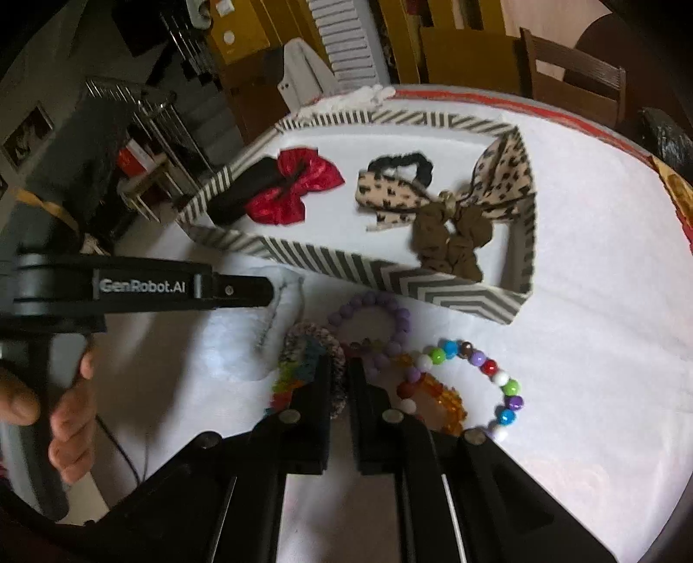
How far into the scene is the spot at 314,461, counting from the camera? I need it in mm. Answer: 64 mm.
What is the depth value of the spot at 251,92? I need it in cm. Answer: 81.9 cm.
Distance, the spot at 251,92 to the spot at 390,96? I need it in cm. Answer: 78.4 cm.
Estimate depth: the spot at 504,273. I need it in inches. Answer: 6.1 in.
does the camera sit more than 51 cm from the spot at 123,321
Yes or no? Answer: No.
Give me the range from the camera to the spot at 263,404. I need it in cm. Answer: 15.9 cm.
